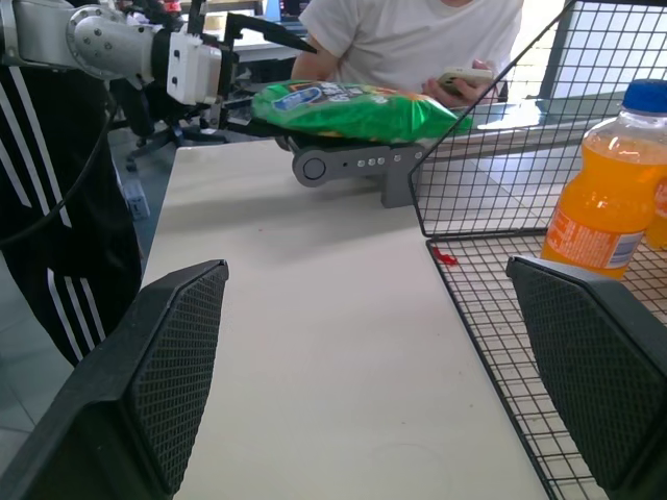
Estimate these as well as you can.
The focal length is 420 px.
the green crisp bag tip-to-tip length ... 21.1 centimetres
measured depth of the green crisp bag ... 40.7 centimetres
